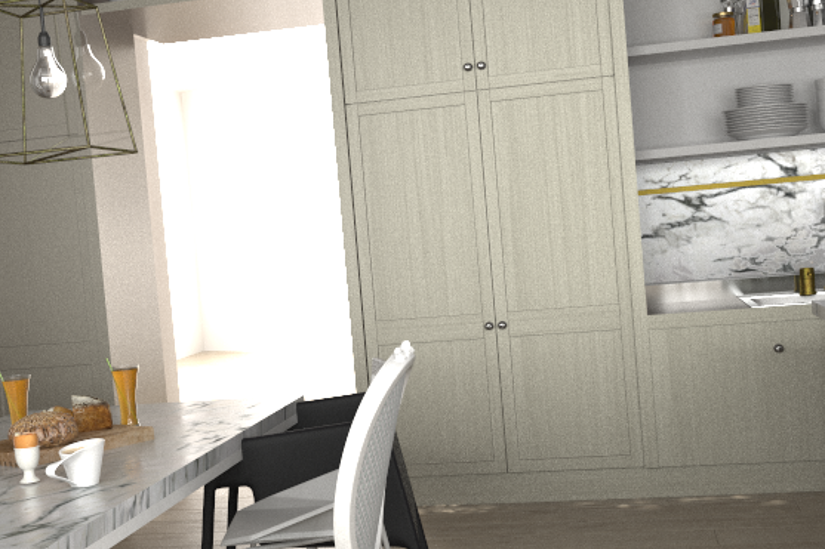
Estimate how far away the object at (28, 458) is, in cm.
262.1
